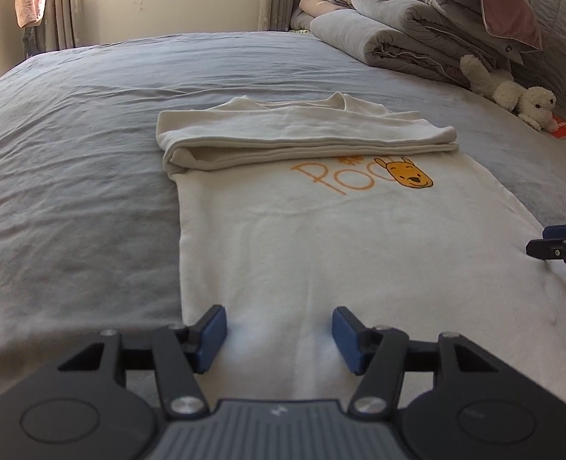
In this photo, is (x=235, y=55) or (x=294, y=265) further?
(x=235, y=55)

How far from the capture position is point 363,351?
101 millimetres

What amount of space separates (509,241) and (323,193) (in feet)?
0.585

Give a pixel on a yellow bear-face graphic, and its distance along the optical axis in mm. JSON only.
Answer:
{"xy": [409, 173], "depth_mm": 297}

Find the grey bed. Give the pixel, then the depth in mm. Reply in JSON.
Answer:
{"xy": [72, 179], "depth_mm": 244}

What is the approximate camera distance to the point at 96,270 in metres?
0.171

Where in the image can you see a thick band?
(307, 142)

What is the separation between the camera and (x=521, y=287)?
0.188 m

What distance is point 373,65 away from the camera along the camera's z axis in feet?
2.540

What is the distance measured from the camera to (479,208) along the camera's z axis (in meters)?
0.264

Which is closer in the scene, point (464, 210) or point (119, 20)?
point (464, 210)

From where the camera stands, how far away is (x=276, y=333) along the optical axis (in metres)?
0.152

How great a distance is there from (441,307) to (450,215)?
0.110 m

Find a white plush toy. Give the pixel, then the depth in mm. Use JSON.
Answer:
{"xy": [512, 94], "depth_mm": 627}

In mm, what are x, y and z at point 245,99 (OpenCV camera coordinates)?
(-49, -171, 386)

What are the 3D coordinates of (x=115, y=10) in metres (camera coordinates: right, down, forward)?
(-1.274, -1.703, 1.708)

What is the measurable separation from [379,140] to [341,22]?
847mm

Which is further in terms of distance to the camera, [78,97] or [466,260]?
[78,97]

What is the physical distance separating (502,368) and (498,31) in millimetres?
921

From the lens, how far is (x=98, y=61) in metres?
0.763

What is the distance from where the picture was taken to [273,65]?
64.5cm
